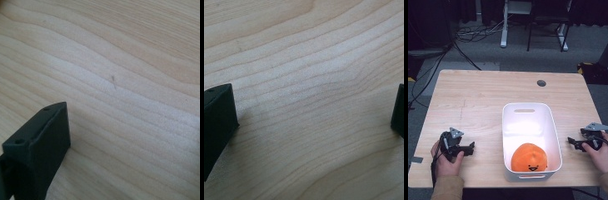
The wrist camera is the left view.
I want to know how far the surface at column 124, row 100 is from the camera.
11.4 centimeters
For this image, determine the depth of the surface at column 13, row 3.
16.9 centimeters
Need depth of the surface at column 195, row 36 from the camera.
13.2 centimeters
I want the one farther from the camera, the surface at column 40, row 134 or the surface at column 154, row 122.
The surface at column 154, row 122
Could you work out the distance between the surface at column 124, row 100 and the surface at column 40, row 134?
5.9 centimeters
